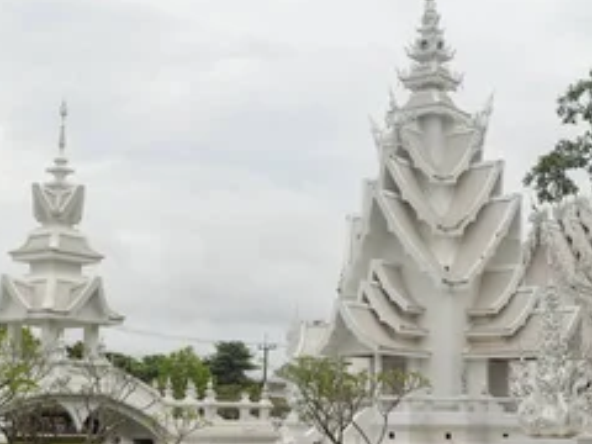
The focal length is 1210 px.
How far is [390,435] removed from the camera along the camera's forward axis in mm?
45069

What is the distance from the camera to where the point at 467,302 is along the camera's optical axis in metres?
51.6

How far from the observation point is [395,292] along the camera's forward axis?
169 ft

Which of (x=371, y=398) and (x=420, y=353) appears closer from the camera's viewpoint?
(x=371, y=398)

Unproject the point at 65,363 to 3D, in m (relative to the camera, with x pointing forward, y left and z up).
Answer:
(39.86, 7.60, -4.68)

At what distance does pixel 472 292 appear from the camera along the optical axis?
51561 mm

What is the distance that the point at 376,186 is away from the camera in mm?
53129

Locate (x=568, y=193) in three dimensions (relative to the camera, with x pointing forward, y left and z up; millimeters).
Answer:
(31288, -7048, 731)

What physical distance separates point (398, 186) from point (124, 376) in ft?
55.0

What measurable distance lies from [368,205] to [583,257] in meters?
13.3

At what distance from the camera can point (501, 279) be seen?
51905 mm

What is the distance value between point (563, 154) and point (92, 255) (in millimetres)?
27547

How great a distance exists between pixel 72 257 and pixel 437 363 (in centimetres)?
1643

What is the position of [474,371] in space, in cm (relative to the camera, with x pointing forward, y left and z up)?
(5154, -762, -637)

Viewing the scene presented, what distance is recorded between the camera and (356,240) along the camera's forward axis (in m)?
53.7

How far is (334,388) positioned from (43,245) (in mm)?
22322

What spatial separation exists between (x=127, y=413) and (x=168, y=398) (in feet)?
7.81

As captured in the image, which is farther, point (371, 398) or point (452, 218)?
point (452, 218)

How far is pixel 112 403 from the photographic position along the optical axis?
3904 centimetres

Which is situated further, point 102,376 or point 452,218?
point 452,218

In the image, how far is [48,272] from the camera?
52103 millimetres
